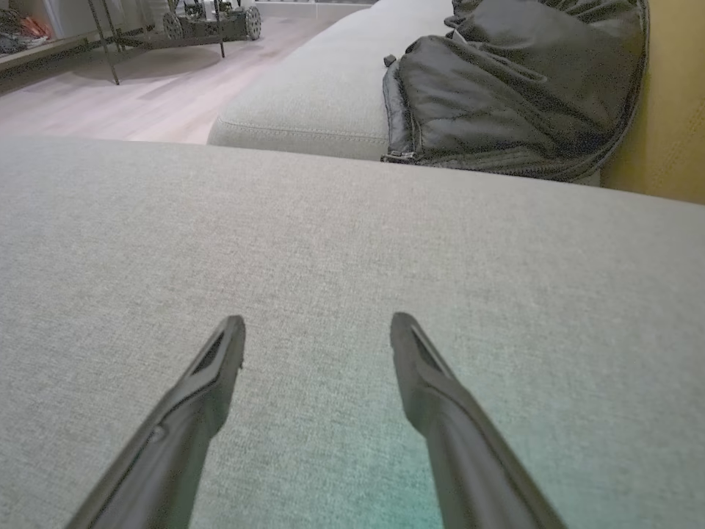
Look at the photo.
20 cm: is the dark jacket at pixel (501, 81) farther than that from the camera? Yep
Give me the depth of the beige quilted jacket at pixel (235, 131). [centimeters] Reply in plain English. I can't tell, because I don't see any beige quilted jacket.
which one closer to camera, the spot at (399, 142) or the spot at (570, 274)? Reply in plain English. The spot at (570, 274) is closer.
What depth would a depth sensor at the camera report for the spot at (269, 41)? [centimeters] Reply in plain English. It's 244.3 cm away.
